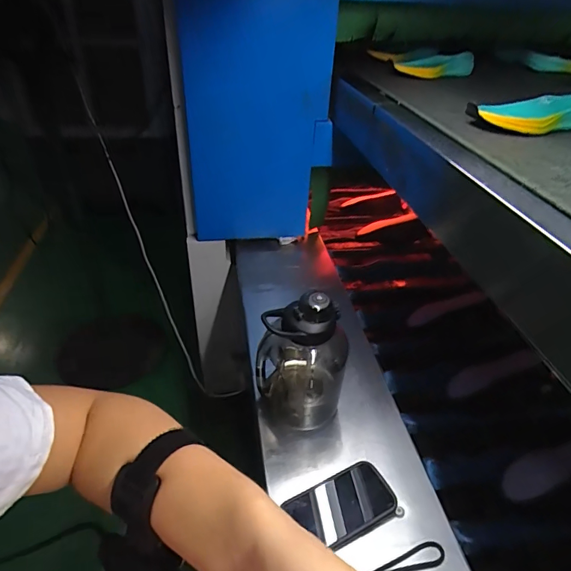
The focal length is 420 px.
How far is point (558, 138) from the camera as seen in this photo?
0.59 meters

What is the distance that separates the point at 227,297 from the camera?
48.58 inches

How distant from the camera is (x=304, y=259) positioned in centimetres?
106.5

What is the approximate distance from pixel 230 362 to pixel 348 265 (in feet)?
1.66

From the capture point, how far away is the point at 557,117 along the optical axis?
0.59 m

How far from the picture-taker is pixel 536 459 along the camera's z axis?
0.66 m

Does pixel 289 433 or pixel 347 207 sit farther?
pixel 347 207

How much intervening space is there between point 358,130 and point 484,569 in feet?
2.42

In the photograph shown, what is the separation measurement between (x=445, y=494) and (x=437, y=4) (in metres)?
0.96

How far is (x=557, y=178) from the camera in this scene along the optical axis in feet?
1.52

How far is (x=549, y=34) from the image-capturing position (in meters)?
1.01

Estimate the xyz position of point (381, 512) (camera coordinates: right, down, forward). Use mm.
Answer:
(130, 306, 560)

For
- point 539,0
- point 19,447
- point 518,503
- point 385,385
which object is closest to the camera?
point 19,447

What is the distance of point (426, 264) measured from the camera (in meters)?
1.20

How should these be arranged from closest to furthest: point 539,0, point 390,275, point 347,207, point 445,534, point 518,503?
point 445,534
point 518,503
point 539,0
point 390,275
point 347,207

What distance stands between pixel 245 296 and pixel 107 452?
66.4 centimetres

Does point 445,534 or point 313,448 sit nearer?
point 445,534

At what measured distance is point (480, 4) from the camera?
913 mm

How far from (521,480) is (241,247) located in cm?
78.1

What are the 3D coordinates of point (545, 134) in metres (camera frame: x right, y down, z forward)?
(0.378, -0.221, 0.607)

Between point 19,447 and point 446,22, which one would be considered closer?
point 19,447

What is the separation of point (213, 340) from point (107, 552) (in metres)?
1.10

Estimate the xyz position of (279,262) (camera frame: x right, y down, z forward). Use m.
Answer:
(-0.016, -0.059, 1.075)
